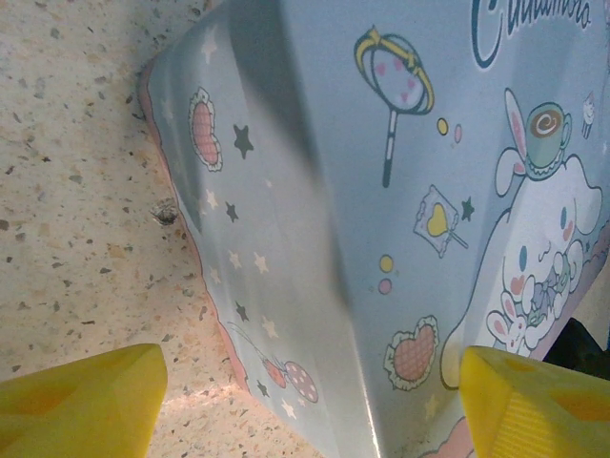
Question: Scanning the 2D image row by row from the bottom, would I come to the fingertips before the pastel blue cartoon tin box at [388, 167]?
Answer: Yes.

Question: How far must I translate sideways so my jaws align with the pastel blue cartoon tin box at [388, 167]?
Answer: It's 0.013 meters to the right.

